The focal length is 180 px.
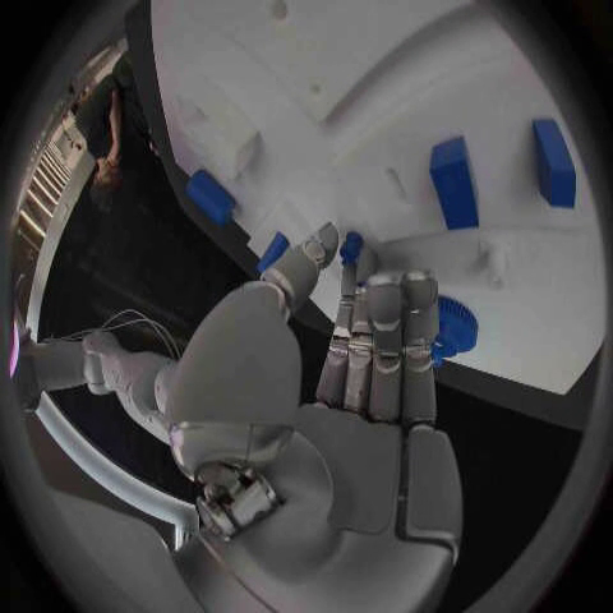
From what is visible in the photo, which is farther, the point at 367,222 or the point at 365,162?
the point at 367,222

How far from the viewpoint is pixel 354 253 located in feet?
0.380

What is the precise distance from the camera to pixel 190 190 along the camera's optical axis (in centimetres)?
15.5

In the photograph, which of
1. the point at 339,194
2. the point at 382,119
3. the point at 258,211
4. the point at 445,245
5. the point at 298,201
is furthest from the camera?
the point at 258,211

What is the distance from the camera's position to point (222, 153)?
0.090 meters

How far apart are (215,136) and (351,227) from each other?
0.350 ft

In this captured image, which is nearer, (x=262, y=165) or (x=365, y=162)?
(x=365, y=162)

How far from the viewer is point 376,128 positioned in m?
0.054

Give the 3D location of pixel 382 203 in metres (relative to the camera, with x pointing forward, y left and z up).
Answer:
(0.079, -0.037, 0.043)

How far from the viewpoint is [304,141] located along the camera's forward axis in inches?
3.22

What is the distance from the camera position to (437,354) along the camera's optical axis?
13.4 cm

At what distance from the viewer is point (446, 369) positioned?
0.671 ft

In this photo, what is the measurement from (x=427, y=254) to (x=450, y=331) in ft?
0.180

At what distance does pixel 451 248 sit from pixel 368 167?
57 mm

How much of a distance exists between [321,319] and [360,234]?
297mm

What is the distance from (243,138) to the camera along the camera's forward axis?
88mm

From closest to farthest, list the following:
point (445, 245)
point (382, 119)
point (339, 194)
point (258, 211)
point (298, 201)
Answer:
point (382, 119) → point (445, 245) → point (339, 194) → point (298, 201) → point (258, 211)

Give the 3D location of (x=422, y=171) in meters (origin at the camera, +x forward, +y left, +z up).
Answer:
(0.053, -0.045, 0.043)

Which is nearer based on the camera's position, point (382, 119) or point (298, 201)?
point (382, 119)

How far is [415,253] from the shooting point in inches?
3.82

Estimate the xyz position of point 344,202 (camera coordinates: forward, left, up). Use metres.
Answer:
(0.101, -0.022, 0.053)

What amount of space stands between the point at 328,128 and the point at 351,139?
1.3 centimetres

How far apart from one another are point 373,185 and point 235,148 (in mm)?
86
